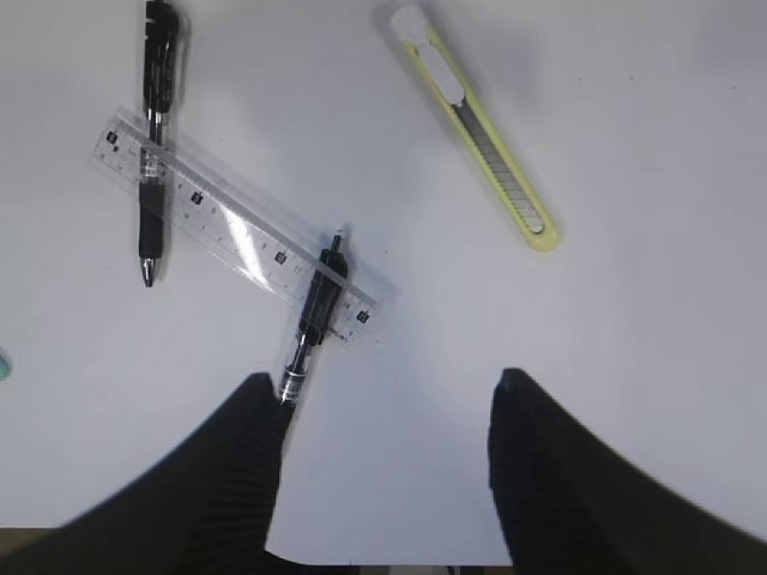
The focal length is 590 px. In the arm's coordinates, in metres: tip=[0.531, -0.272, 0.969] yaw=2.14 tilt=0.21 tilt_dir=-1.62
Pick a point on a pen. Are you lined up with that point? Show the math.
Pen: pixel (158, 48)
Where the gripper would land: (432, 210)
Offset right in the image ≈ -0.130 m
Offset up in the image ≈ 0.074 m
Image right, in the arm's axes = (cos(yaw), sin(yaw)) = (cos(2.14), sin(2.14)) = (-0.539, 0.842)
Image up, in the arm's axes = (-sin(yaw), cos(yaw)) = (-0.842, -0.539)
Move = offset right × image right + offset up × image up = -0.130 × (-0.539, 0.842) + 0.074 × (-0.842, -0.539) = (0.008, -0.149) m
New position = tip + move = (0.531, -0.272) + (0.008, -0.149) = (0.539, -0.421) m
Distance to move = √(0.008² + (-0.149)²) = 0.149 m
Lined up (within 0.02 m)? 0.149 ≥ 0.02, so no
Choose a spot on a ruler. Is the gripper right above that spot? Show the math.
Ruler: pixel (237, 230)
Where the gripper would land: (432, 210)
Offset right in the image ≈ -0.095 m
Offset up in the image ≈ -0.011 m
Image right, in the arm's axes = (cos(yaw), sin(yaw)) = (cos(2.14), sin(2.14)) = (-0.539, 0.842)
Image up, in the arm's axes = (-sin(yaw), cos(yaw)) = (-0.842, -0.539)
Move = offset right × image right + offset up × image up = -0.095 × (-0.539, 0.842) + (-0.011) × (-0.842, -0.539) = (0.060, -0.074) m
New position = tip + move = (0.531, -0.272) + (0.060, -0.074) = (0.591, -0.346) m
Distance to move = √(0.060² + (-0.074)²) = 0.095 m
Lined up (within 0.02 m)? 0.095 ≥ 0.02, so no
